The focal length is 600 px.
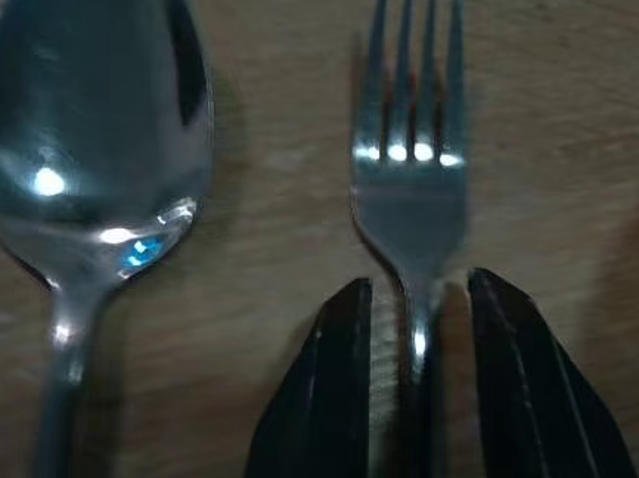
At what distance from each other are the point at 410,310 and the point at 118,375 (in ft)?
0.165

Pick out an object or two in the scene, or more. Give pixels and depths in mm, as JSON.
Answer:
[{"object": "fork", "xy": [409, 168], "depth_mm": 114}]

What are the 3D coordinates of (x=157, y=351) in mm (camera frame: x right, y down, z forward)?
(-28, 19, 105)

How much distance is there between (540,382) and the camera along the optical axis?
2.89 inches

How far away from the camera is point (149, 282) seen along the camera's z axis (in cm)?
10.9

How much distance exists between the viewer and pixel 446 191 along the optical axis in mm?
113

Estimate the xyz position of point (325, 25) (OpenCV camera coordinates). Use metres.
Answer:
(0.001, -0.047, 0.128)

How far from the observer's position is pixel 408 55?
12.2cm

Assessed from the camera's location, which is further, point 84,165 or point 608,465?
point 84,165

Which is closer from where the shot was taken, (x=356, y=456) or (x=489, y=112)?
(x=356, y=456)

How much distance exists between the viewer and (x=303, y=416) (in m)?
0.074

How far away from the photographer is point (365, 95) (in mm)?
119

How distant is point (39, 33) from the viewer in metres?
0.107

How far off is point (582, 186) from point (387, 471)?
0.081 m

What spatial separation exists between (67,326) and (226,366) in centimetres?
2.6

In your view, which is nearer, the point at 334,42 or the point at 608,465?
the point at 608,465

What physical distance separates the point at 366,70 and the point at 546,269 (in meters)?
0.054

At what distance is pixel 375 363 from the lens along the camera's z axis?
100 millimetres
